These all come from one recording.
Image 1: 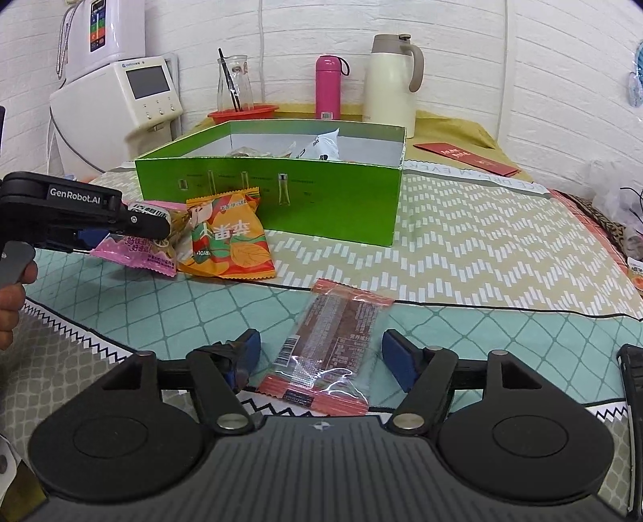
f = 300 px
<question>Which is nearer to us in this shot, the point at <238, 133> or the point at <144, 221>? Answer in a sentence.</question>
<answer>The point at <144, 221> sits closer.</answer>
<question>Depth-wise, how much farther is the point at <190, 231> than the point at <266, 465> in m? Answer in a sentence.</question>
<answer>The point at <190, 231> is 0.208 m farther back.</answer>
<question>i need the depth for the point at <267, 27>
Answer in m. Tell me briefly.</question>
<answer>Close to 0.635 m.</answer>
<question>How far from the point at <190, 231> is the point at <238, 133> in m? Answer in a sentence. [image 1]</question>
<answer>I'd say 0.263 m.</answer>
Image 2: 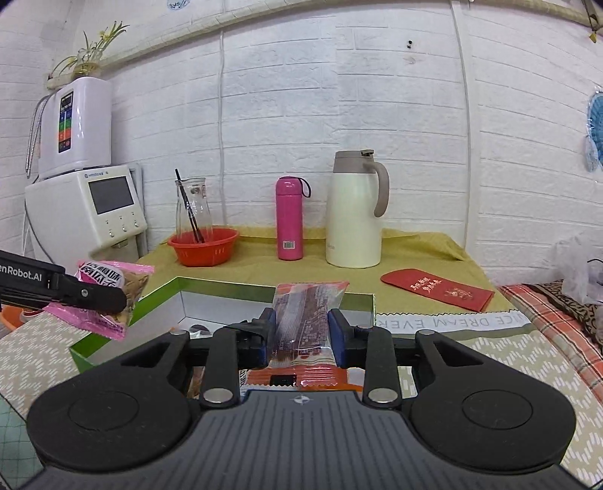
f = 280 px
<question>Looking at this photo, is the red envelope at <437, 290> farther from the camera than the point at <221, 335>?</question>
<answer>Yep</answer>
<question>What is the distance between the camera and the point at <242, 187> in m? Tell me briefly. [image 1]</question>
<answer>Approximately 0.254 m.</answer>
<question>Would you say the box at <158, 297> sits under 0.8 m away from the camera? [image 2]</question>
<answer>Yep</answer>
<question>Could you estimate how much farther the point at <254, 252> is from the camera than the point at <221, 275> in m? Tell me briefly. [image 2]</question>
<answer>About 0.139 m further away.</answer>
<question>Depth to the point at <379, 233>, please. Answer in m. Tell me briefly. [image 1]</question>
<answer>Approximately 0.244 m.</answer>
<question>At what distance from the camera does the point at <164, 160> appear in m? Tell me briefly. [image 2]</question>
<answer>Depth: 0.757 m.</answer>
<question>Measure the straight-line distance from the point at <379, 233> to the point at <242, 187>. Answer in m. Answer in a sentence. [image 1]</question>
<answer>That's roughly 0.125 m.</answer>
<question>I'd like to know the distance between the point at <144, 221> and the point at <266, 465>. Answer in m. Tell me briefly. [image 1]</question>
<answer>Somewhere around 0.184 m.</answer>
